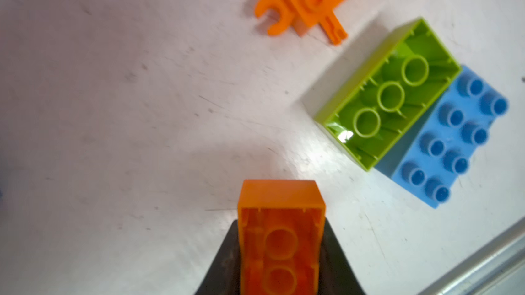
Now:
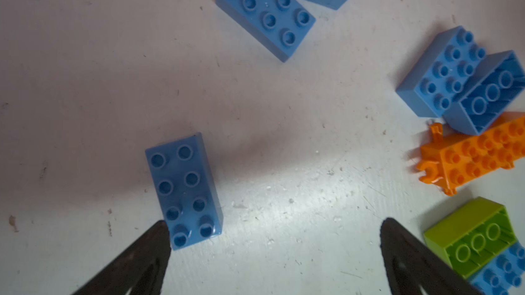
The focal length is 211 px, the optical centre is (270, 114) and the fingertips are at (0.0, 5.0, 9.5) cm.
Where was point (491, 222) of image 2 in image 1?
[408, 55]
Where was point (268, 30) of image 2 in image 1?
out of view
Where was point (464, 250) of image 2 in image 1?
[370, 117]
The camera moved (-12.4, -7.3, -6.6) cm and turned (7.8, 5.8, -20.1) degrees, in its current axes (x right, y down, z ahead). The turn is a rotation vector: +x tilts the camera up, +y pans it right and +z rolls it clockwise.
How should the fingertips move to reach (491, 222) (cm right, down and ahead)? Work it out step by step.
In image 1: (408, 55)
Lens distortion: small
With the camera's turn undone = (408, 55) rotated by (-7.8, -5.8, 20.1) degrees = (384, 130)
Shift in x = 384 - 491 = -107 px
Pixels from centre = 384 - 270 = 114 px
Depth = (focal length × move right - pixels from centre × move ahead) / shift = (211 × (-12.4) - 114 × (-6.6)) / (-107) = (-2616.4 - (-752.4)) / (-107) = -1864 / (-107) = 17.4 cm
Right of the camera ≈ 18.3 cm
Down from the camera ≈ 8.4 cm
Offset = (right, down, depth) - fingertips = (18.3, 8.4, 17.4) - (0.0, 5.0, 9.5) = (18.3, 3.4, 7.9) cm
Between the fingers? no
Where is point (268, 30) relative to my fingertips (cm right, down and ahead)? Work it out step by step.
In image 1: out of view, so can't triangulate
Estimated depth ≈ 13.9 cm
Right of the camera ≈ -0.1 cm
Down from the camera ≈ -5.2 cm
Offset = (right, down, depth) - fingertips = (-0.1, -5.2, 13.9) - (0.0, 5.0, 9.5) = (-0.1, -10.2, 4.4) cm
Between the fingers? no
